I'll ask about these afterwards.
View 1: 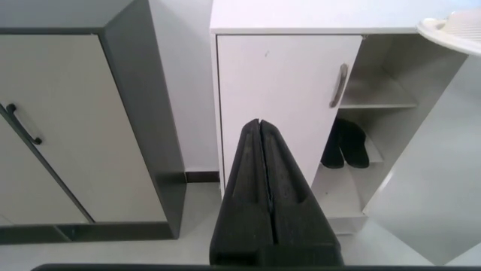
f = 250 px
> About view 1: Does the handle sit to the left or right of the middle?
right
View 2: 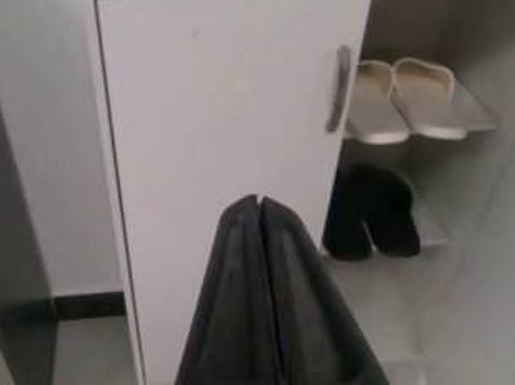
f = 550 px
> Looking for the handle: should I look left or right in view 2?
right
